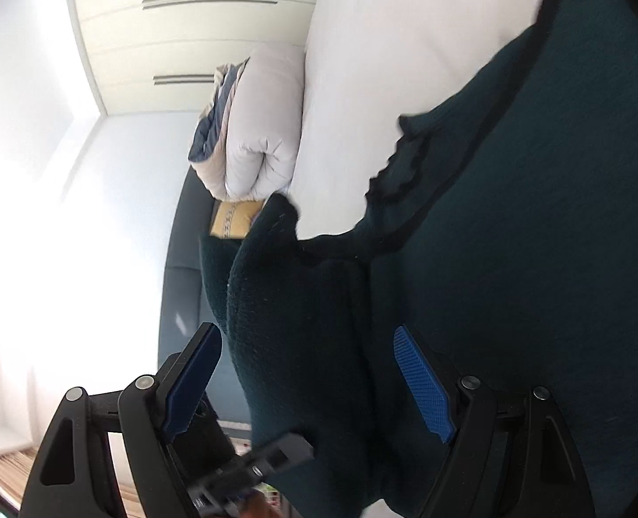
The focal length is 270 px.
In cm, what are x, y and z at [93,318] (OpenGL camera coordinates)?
(-180.1, -48.2, -159.7)

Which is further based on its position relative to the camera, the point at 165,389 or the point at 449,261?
the point at 449,261

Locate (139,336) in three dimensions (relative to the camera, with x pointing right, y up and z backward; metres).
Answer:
(-1.348, -0.593, -1.684)

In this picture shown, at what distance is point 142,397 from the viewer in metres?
0.06

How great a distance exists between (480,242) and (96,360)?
2450 millimetres

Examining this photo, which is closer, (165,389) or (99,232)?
(165,389)

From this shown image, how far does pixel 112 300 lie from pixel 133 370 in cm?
57.4

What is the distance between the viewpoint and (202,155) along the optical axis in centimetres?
118.2

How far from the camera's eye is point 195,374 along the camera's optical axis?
0.08 m

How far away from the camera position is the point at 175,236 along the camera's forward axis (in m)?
1.84

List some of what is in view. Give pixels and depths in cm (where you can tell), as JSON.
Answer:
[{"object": "folded white duvet", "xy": [261, 125], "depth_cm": 98.4}, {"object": "dark padded seat", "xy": [182, 288], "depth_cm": 177.8}, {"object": "wardrobe", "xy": [182, 36]}, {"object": "garment", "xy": [306, 323]}, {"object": "bed", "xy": [357, 81], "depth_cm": 36.2}, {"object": "yellow cushion", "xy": [235, 220], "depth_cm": 158.7}]

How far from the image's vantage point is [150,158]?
2.22m

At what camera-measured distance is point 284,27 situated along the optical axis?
183.6 cm

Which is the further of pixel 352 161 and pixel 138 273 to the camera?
pixel 138 273

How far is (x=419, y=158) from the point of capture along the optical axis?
0.590 ft

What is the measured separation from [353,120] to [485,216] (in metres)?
0.32

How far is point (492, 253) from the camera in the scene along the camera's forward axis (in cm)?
12.0

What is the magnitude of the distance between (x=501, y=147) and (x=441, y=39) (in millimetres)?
139
